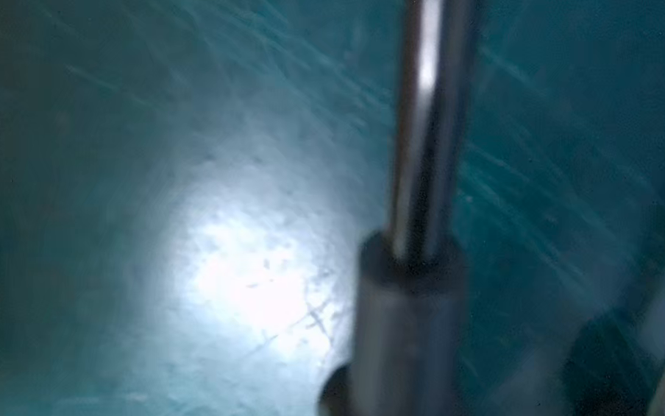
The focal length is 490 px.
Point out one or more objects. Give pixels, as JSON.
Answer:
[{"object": "yellow-handled screwdriver", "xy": [404, 342]}]

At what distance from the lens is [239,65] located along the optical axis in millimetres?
81

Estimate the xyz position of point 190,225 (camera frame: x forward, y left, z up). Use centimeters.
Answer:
(9.2, 2.5, -0.4)

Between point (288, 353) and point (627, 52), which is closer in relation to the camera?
point (627, 52)

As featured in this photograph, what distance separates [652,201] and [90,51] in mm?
91

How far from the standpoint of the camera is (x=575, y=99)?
0.238ft

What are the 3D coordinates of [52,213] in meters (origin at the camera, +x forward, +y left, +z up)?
(0.097, 0.053, -0.002)

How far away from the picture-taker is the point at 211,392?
0.339 ft

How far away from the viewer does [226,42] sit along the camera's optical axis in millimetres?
80

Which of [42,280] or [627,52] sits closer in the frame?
[627,52]

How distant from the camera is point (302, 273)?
0.090 meters

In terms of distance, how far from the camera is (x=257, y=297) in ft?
0.307

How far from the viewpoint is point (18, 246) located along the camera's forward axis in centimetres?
10.1

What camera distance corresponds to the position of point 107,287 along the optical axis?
10.0cm

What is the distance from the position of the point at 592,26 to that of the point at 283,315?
6.6 centimetres

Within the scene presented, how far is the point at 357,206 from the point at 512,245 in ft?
0.087
